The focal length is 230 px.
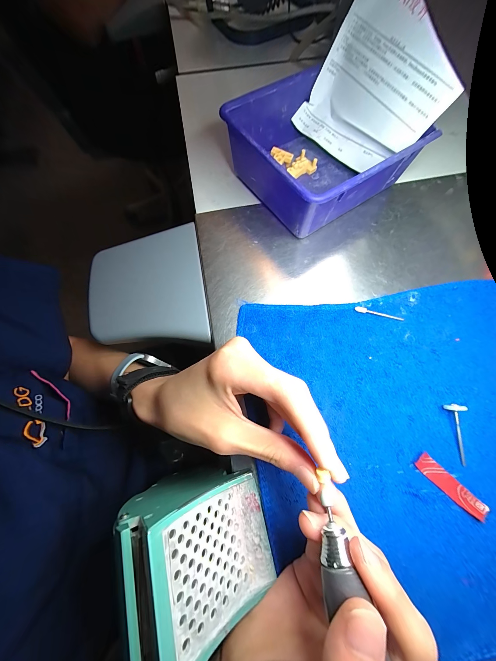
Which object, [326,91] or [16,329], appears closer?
[16,329]

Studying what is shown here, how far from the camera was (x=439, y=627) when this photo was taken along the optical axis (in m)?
0.160

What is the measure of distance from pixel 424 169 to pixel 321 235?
0.649 ft

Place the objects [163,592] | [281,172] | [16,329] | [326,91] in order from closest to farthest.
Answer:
[163,592]
[281,172]
[16,329]
[326,91]

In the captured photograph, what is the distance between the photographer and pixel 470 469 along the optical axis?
0.618 ft

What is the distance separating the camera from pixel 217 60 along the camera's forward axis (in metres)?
0.390

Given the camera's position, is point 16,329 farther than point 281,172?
Yes

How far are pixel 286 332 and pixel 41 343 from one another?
283mm

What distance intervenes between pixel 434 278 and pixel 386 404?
0.146 m

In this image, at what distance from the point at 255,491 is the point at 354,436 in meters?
0.093

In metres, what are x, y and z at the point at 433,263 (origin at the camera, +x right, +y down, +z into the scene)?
(0.200, -0.072, 0.253)

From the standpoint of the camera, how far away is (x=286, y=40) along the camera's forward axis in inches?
15.62

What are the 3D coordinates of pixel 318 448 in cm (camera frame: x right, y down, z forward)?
(3.8, 6.3, 12.6)

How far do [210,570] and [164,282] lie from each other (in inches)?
10.94

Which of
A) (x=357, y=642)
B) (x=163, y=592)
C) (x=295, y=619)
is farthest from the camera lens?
(x=295, y=619)

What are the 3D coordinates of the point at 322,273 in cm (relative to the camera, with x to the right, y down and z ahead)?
(8.0, -6.2, 25.3)

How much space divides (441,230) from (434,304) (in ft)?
0.330

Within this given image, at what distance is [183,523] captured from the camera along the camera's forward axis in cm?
14.9

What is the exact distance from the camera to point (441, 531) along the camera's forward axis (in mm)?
177

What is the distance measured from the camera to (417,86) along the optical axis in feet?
0.728

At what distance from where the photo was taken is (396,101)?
9.24 inches

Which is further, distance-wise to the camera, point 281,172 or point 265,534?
point 281,172

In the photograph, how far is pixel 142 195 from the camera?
1.321 m
